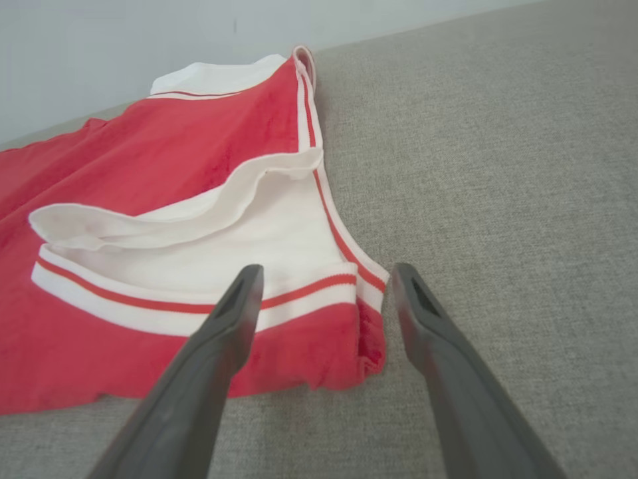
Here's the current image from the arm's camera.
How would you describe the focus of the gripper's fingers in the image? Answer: The gripper's fingers appear somewhat blurred.
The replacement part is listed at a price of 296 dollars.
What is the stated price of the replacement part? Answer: 296 dollars
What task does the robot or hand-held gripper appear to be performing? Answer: Folding or handling fabric
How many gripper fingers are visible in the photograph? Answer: Two gripper fingers are visible.
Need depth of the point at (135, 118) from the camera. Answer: 241mm.
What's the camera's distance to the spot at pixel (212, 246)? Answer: 147mm.
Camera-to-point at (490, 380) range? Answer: 67mm.
